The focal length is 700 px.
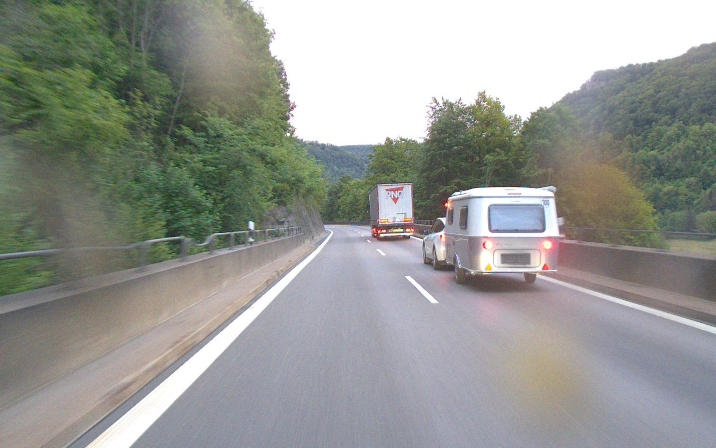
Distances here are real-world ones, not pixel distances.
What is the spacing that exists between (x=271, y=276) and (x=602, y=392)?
12.6 meters

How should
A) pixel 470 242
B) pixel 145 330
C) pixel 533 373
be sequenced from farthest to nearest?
pixel 470 242, pixel 145 330, pixel 533 373

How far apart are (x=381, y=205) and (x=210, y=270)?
36001mm

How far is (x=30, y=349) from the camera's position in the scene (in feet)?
18.7

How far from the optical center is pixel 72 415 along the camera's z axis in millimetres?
5094

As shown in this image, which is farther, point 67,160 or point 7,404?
point 67,160

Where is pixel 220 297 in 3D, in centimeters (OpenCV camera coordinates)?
(-256, 130, 1301)

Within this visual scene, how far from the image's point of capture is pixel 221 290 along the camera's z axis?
1420cm

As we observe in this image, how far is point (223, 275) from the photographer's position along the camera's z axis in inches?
574

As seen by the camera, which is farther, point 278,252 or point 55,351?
point 278,252

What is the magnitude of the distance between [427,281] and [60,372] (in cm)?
1234

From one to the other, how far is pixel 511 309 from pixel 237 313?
473cm

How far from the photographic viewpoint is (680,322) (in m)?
10.4

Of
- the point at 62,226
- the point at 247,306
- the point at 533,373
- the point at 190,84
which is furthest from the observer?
the point at 190,84

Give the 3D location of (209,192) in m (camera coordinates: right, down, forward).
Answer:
(-7.48, -1.49, 34.99)

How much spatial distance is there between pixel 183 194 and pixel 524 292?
1957 cm

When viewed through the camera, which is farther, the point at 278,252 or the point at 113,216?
the point at 113,216

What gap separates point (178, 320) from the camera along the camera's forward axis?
994 centimetres

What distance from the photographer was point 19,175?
26.9m

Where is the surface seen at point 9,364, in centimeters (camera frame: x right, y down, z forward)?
(-265, 102, 532)

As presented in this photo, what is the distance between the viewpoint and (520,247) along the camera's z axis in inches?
565

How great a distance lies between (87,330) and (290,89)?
7379cm

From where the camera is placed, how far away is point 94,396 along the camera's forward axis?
5.70 metres
